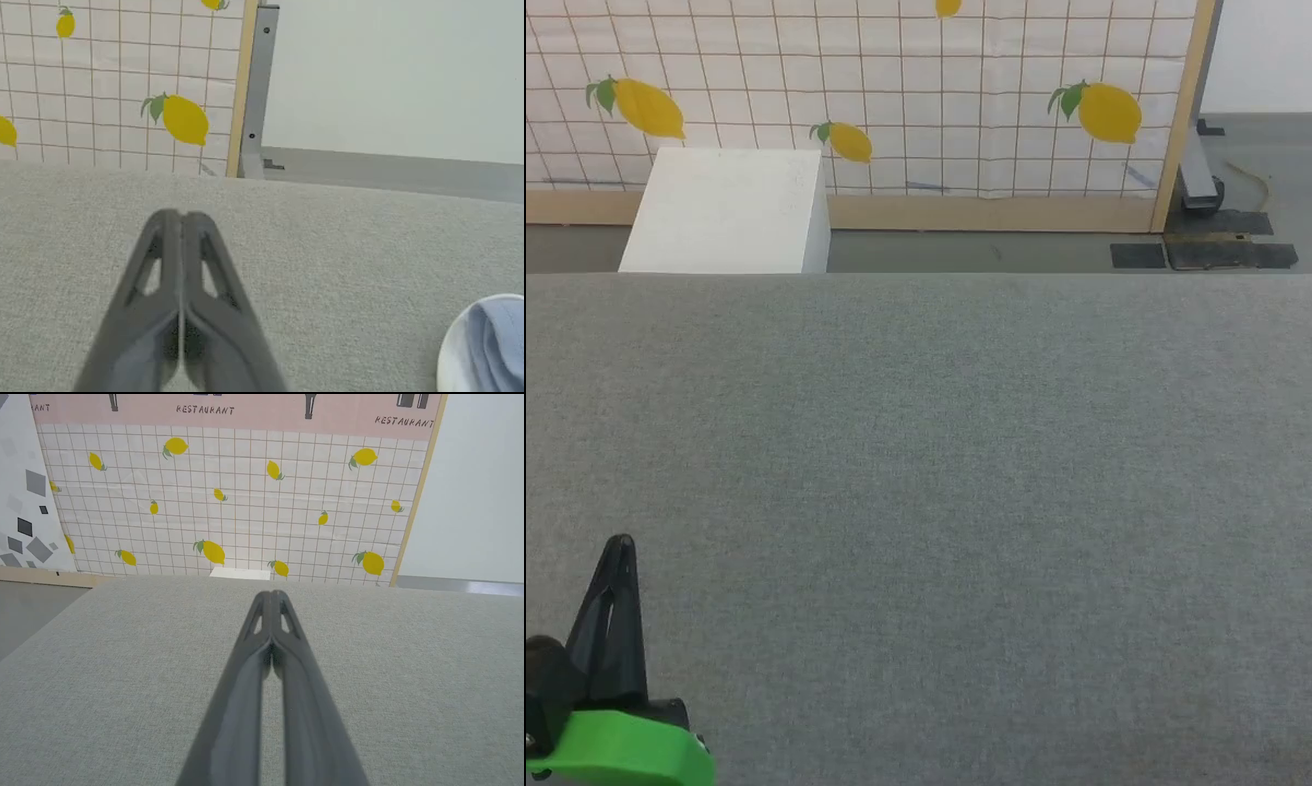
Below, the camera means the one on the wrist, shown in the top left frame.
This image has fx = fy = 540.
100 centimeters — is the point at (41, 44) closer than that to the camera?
Yes
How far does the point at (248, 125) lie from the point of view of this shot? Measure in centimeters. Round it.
105
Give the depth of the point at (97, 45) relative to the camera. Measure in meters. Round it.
0.87
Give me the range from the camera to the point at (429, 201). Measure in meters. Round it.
0.47
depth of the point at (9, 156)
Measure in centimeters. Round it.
95
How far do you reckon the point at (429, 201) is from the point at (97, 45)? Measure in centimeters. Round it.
62
